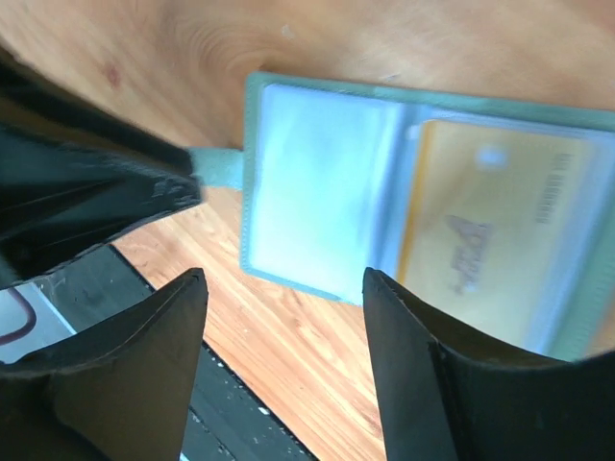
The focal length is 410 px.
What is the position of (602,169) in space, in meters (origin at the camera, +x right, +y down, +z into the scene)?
(0.096, -0.020, 0.138)

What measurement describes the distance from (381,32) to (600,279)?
12.3 centimetres

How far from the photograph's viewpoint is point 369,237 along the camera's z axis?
184 mm

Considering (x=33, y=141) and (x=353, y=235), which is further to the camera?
(x=353, y=235)

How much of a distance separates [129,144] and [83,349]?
0.121 meters

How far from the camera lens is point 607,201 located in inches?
5.57

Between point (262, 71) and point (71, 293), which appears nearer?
point (262, 71)

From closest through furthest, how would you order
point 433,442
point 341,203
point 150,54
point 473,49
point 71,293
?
point 433,442 < point 473,49 < point 341,203 < point 150,54 < point 71,293

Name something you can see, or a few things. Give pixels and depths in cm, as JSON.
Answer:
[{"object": "yellow card", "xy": [495, 221], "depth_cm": 15.7}]

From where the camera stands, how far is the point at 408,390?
0.297 feet

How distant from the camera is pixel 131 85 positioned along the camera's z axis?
0.238 metres

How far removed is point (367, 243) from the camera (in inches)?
7.29

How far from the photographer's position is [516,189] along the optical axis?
0.491 ft

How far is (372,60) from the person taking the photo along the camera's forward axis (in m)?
0.169

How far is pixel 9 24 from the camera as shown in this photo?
276 millimetres

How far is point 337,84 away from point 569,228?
0.343 ft

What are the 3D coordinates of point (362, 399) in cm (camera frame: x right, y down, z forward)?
(3.0, 9.4, 23.1)

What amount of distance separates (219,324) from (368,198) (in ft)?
0.477
